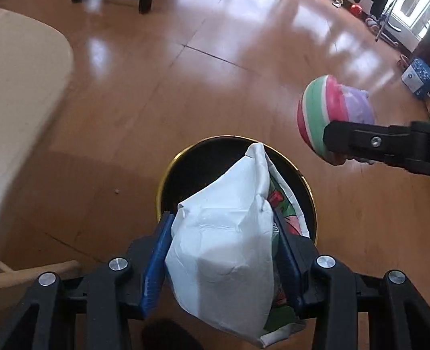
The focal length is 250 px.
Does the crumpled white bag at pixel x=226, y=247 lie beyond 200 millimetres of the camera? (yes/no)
No
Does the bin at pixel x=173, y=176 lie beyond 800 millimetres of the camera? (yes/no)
No
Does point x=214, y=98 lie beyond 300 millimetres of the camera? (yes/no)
Yes
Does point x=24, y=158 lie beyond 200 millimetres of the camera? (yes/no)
No
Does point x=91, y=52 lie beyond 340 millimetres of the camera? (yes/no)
Yes
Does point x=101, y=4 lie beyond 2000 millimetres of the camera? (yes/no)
No
